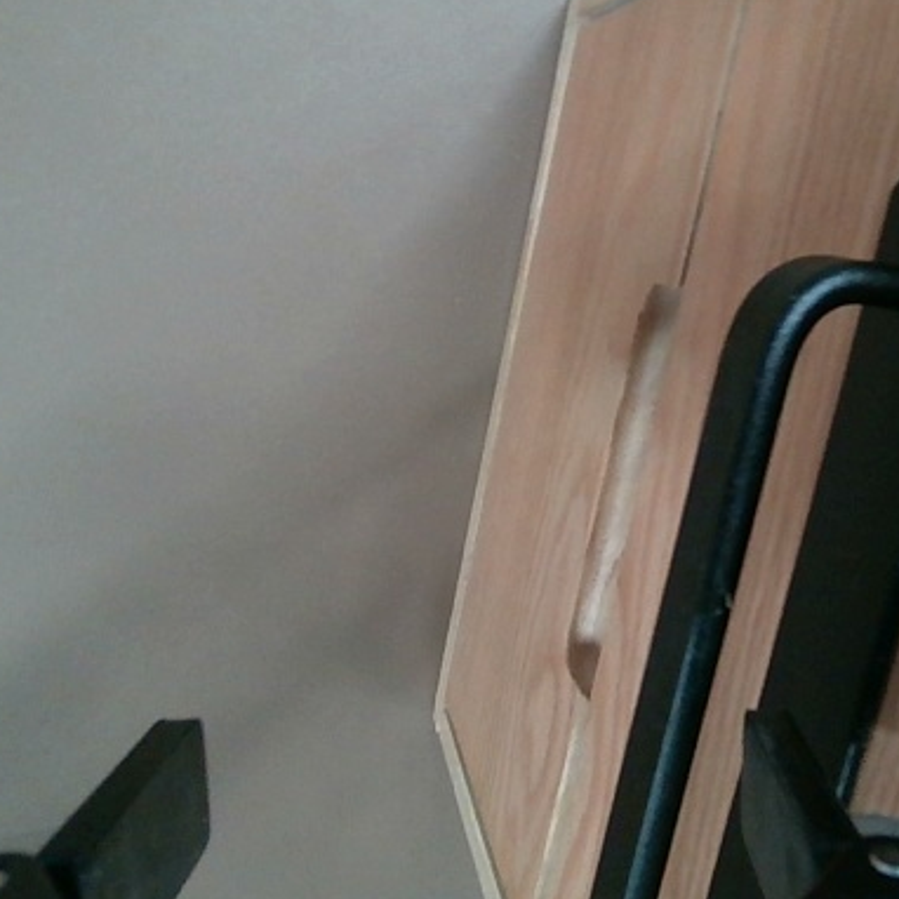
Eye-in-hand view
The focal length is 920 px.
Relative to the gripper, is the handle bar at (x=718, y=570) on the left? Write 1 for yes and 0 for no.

0

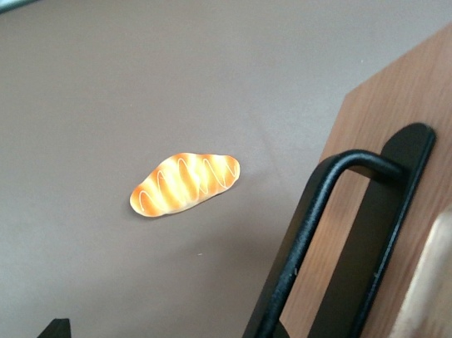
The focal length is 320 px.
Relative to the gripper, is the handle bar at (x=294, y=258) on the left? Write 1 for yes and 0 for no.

0

